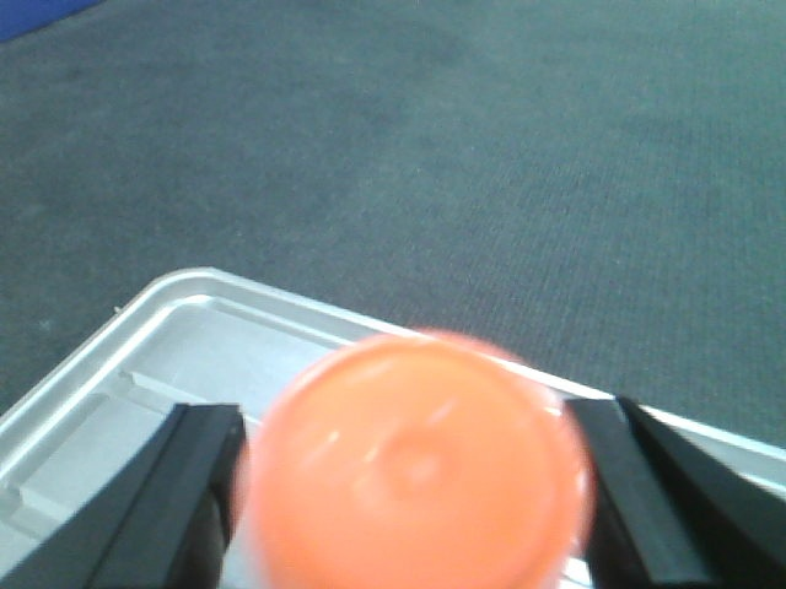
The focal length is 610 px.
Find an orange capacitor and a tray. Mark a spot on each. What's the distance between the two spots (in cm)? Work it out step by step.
Orange capacitor: at (413, 465), depth ~ 8.3 cm
Tray: at (209, 336), depth ~ 20.3 cm
Gap across the image ~ 6.4 cm
Depth gap = 20.3 - 8.3 = 12.0 cm
Total distance = sqrt(gap across the image**2 + depth gap**2) = sqrt(6.4**2 + 12.0**2) = 13.6 cm
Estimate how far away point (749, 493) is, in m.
0.075
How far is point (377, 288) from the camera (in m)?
0.229
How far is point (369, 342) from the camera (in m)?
0.098
